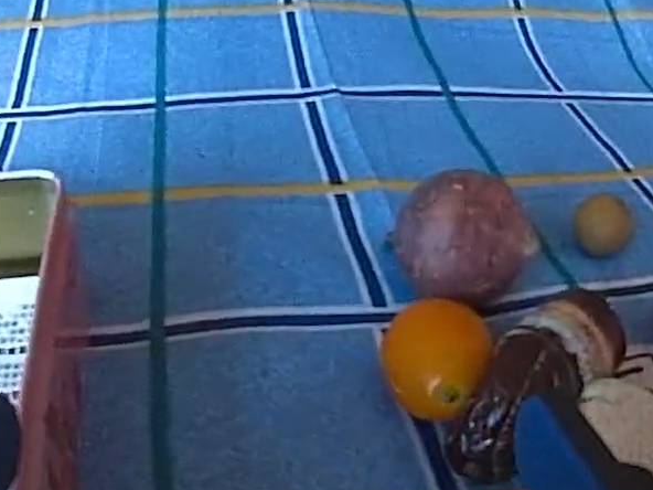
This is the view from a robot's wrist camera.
Q: Is the purple round fruit at [463, 237] more than 22 millimeters in width? True or false?
A: True.
Q: Please report the distance between the lens and the small tan fruit at [601, 224]. Answer in millimeters.
A: 249 millimeters.
Q: Measure the straight-line distance from the pink metal tin at [47, 342] to the small tan fruit at [601, 224]. Answer in millimeters.
A: 211 millimeters.
